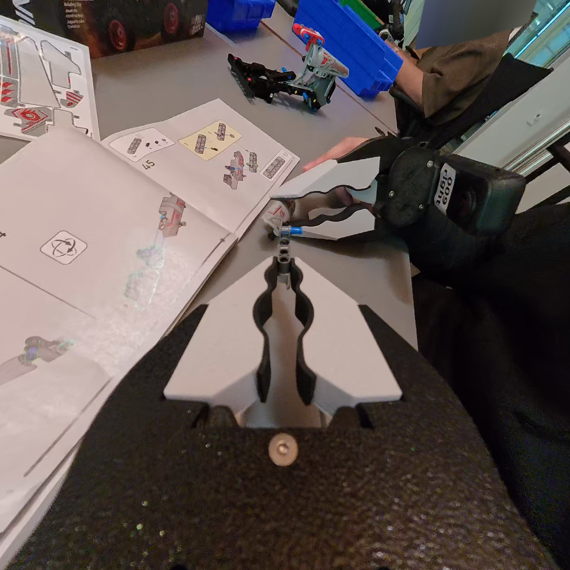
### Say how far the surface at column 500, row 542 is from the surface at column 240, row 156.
30.6 cm

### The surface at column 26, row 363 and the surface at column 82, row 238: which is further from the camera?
the surface at column 82, row 238

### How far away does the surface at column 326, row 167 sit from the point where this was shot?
20.8 cm

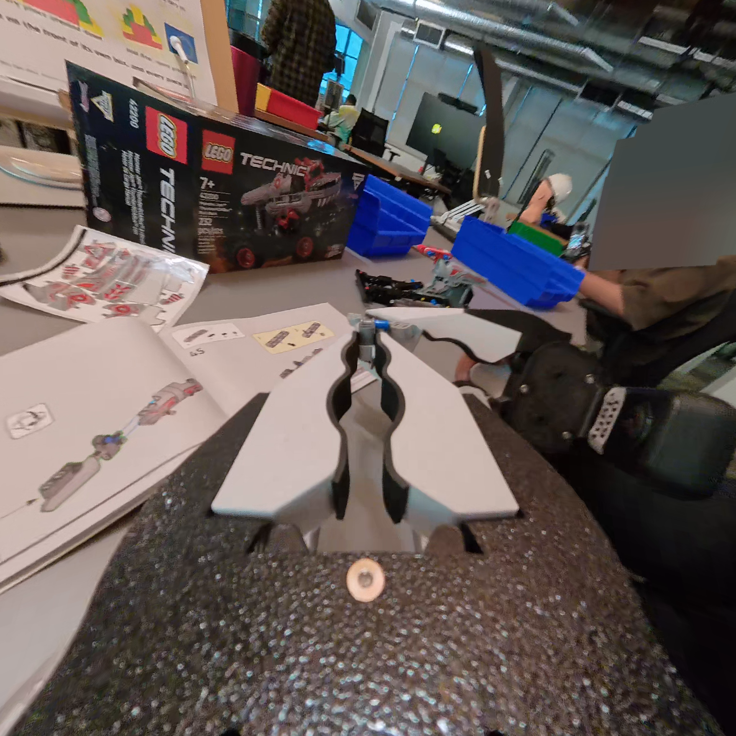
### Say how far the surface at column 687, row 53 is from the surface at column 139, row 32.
603.9 cm

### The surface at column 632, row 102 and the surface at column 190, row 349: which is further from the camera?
the surface at column 632, row 102

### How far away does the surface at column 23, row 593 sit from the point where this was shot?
11.9 cm

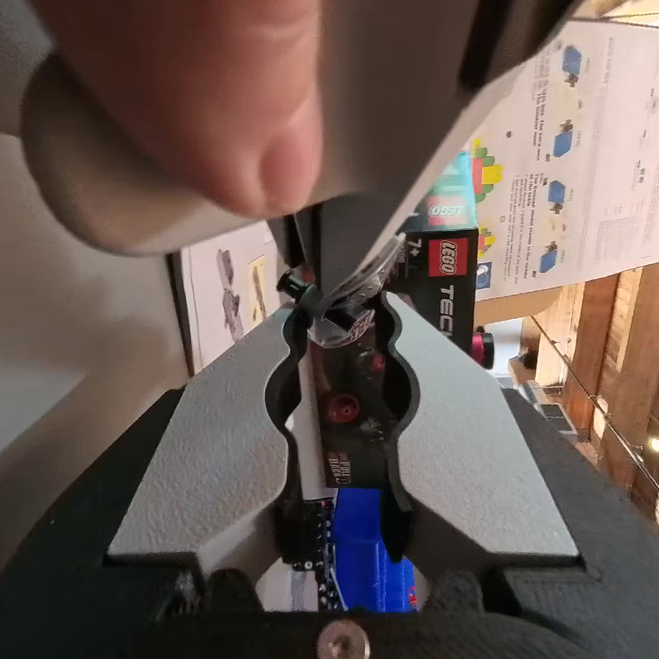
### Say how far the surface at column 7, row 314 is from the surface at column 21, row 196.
2.5 cm

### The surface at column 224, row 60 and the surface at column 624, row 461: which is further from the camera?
the surface at column 624, row 461

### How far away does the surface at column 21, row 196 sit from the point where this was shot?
9.6 cm

